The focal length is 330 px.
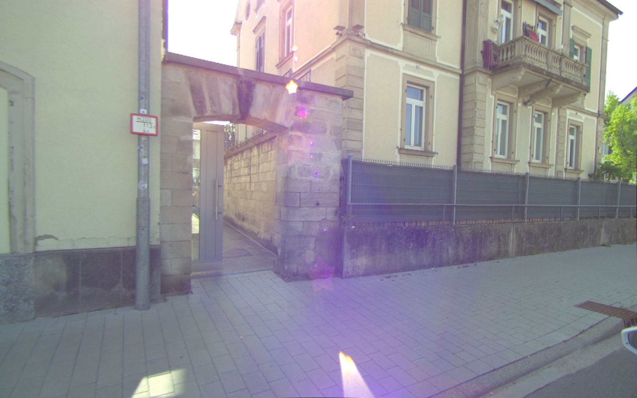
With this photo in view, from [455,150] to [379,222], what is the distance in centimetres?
711

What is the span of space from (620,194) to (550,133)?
3.90m

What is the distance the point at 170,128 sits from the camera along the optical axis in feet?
13.0

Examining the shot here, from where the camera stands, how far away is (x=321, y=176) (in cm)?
503

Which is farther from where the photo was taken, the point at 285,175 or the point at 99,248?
the point at 285,175

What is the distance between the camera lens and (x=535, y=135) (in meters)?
13.6

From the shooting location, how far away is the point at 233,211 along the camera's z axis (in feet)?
31.5

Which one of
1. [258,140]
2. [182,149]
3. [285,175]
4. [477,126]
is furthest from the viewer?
[477,126]

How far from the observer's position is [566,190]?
886cm

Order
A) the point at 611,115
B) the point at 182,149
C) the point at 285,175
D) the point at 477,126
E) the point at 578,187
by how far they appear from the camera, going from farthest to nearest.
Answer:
the point at 611,115, the point at 477,126, the point at 578,187, the point at 285,175, the point at 182,149

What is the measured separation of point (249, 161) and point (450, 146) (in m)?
7.05

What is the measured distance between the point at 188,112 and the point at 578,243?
402 inches

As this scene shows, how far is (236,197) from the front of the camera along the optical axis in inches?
366

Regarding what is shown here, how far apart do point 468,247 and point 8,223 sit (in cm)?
691

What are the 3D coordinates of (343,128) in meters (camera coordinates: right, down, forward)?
(0.62, -1.92, 8.98)

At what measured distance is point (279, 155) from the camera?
484 cm

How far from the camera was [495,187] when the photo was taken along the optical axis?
23.8 feet

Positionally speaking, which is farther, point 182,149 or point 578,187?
point 578,187

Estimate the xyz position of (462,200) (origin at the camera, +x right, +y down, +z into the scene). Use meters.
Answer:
(2.92, -0.01, 6.73)

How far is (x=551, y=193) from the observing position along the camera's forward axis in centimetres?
849

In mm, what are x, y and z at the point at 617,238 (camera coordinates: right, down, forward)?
(9217, 1106, 10154)

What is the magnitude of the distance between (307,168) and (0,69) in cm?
340
